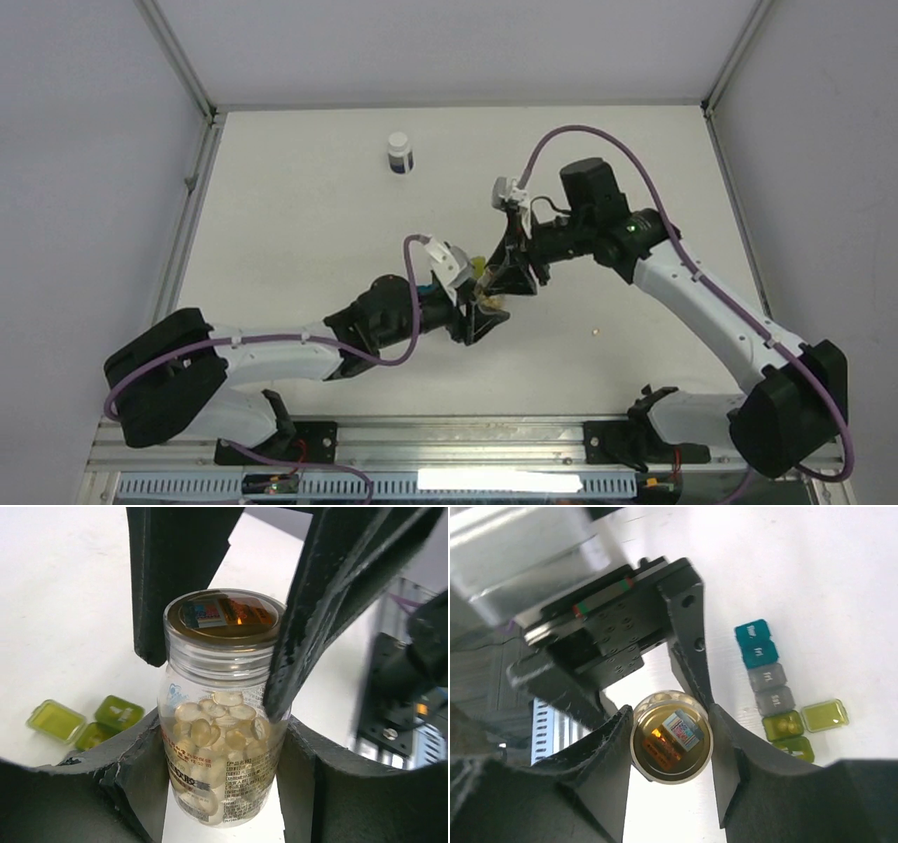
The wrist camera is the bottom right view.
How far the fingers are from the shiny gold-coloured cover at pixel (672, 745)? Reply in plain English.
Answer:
I'd put it at 1.0 inches.
